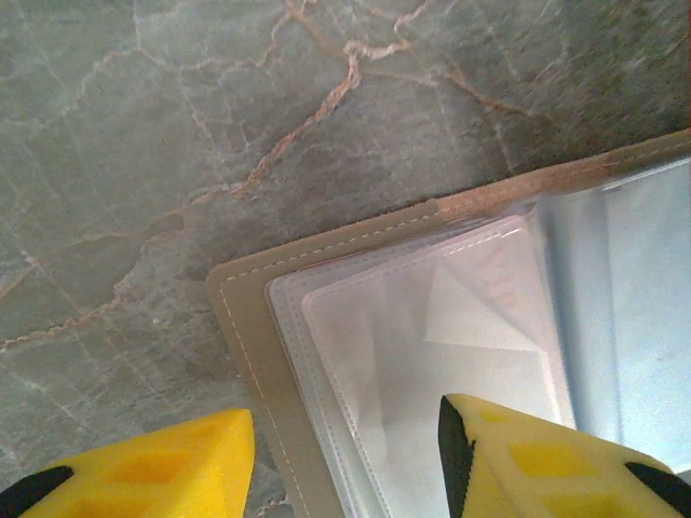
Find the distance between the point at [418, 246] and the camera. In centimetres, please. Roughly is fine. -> ~11cm.
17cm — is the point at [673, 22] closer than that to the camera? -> Yes.
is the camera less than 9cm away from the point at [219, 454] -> Yes.
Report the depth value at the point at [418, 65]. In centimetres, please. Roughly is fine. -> ~10cm.
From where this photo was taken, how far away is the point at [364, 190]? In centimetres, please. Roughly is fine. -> ~10cm.
